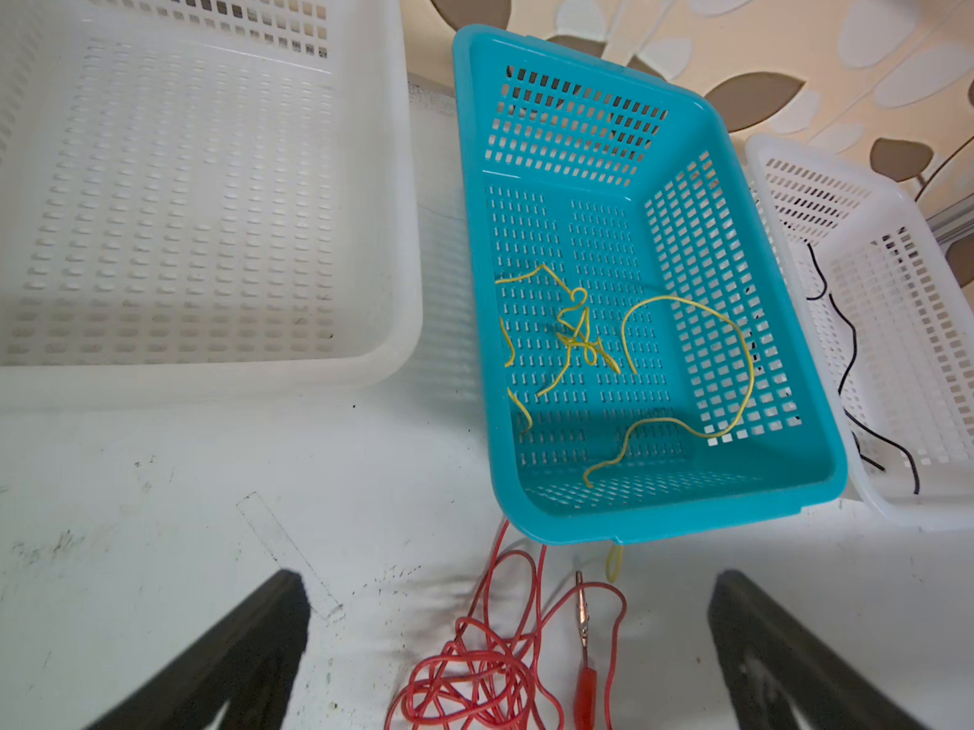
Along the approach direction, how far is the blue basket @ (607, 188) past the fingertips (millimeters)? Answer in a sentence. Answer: For the fingertips to be even with the blue basket @ (607, 188), the arm must advance 413 mm.
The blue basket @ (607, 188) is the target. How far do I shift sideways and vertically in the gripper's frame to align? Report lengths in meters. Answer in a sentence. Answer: The gripper should go 0.111 m to the right and 0.044 m up.
